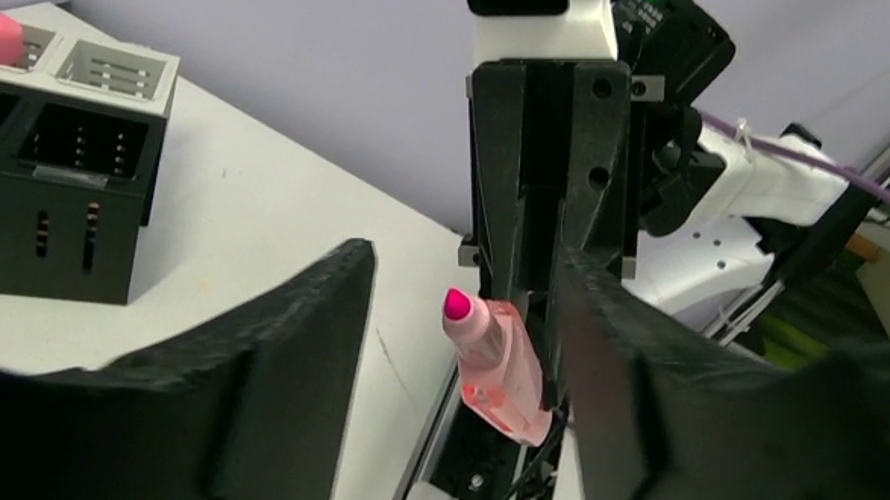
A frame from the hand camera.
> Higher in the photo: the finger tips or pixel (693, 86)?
Pixel (693, 86).
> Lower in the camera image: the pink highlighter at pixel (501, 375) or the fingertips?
The pink highlighter at pixel (501, 375).
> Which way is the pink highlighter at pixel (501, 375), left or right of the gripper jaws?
Right.
